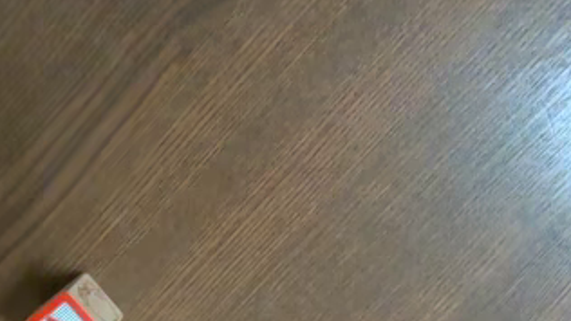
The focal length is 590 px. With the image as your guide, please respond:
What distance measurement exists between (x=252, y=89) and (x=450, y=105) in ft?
0.317

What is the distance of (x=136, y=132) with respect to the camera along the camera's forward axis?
0.281 m

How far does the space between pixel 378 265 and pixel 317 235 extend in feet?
0.114

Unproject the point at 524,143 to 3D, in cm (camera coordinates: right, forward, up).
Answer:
(11.8, 29.2, 0.8)

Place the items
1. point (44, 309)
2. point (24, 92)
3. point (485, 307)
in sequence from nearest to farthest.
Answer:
point (44, 309) < point (24, 92) < point (485, 307)

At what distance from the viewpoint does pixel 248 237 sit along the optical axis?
289 millimetres

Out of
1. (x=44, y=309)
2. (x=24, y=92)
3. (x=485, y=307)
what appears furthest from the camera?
(x=485, y=307)

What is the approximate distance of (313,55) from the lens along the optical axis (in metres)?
0.282

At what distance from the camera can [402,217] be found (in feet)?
0.958

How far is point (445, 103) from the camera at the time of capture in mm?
288

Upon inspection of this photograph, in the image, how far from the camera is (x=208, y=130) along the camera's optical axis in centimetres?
28.3

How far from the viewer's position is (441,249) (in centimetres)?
29.5

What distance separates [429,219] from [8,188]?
20.7 cm

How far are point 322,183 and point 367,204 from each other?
2.5cm

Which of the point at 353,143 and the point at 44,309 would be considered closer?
the point at 44,309

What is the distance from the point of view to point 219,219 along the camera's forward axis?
11.30 inches

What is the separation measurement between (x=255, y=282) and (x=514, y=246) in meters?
0.131

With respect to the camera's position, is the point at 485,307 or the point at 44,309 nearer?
the point at 44,309

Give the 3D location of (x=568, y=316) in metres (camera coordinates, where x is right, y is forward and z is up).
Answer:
(0.145, 0.302, -0.081)

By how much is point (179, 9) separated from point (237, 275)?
0.431ft

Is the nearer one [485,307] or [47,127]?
[47,127]

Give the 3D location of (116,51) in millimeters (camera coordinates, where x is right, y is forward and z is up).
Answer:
(-80, 277, 52)

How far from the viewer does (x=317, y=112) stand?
0.934 feet
